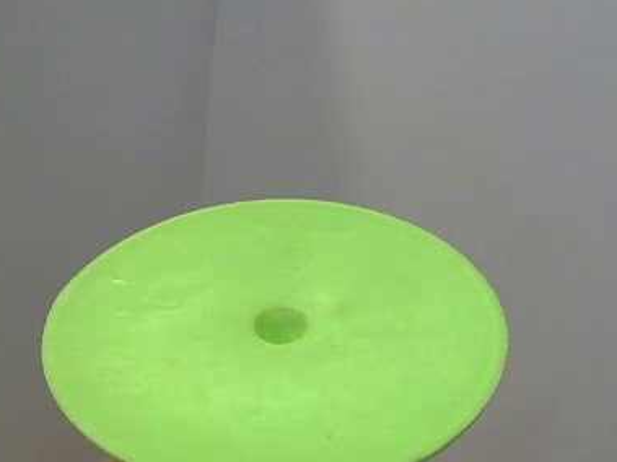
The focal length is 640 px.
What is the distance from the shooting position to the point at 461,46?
2.402 ft

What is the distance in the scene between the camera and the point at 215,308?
10.5 centimetres

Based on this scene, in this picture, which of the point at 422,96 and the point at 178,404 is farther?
the point at 422,96

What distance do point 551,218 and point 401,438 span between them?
26.16 inches

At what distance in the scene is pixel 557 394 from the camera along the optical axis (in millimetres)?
703

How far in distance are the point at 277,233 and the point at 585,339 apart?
2.147 ft

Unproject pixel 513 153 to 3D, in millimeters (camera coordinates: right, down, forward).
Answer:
(230, -86, 712)

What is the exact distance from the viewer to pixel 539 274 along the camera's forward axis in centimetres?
70.4

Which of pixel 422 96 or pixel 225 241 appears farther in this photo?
pixel 422 96

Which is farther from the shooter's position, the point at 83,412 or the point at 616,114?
the point at 616,114

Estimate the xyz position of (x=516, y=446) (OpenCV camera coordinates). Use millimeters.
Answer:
(248, 256, 725)

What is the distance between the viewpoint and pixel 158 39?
801mm

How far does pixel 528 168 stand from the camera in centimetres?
70.6

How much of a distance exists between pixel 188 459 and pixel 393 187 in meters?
0.715

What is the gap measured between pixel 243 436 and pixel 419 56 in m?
0.723

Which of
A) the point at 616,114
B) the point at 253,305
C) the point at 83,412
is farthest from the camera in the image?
the point at 616,114

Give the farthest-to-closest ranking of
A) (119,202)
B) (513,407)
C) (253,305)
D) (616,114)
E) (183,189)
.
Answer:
(183,189) > (119,202) > (513,407) > (616,114) > (253,305)

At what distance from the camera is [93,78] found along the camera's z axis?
72.8 cm

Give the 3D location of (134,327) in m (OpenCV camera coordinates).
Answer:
(-0.027, 0.015, 0.099)

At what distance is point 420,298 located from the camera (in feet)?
0.345

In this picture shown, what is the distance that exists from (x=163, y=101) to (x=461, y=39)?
373mm

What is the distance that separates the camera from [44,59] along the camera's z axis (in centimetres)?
67.2
